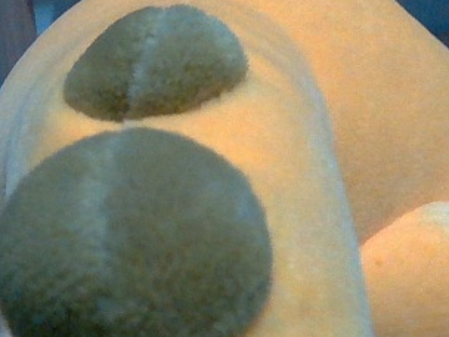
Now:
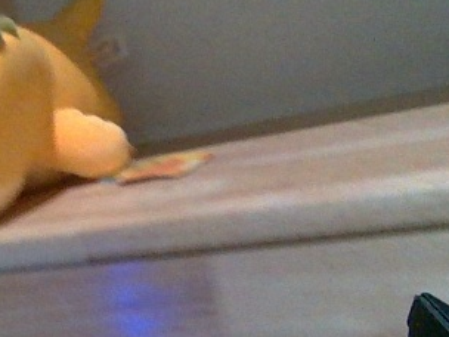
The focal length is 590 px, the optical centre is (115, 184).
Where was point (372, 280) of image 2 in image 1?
out of view
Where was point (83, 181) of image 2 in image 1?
out of view
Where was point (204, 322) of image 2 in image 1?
out of view
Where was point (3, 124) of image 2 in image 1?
out of view
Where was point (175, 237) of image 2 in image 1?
out of view
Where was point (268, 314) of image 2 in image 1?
out of view
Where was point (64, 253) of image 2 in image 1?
out of view
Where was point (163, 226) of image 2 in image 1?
out of view
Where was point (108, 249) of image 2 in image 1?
out of view
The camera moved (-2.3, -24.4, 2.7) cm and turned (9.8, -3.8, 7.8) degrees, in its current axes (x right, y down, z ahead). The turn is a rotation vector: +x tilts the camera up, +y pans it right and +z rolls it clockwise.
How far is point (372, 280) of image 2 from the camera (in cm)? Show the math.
In image 1: out of view, so can't triangulate
Depth by eye ≈ 25.7 cm
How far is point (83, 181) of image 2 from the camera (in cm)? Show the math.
In image 1: out of view, so can't triangulate
Depth by eye ≈ 43.7 cm
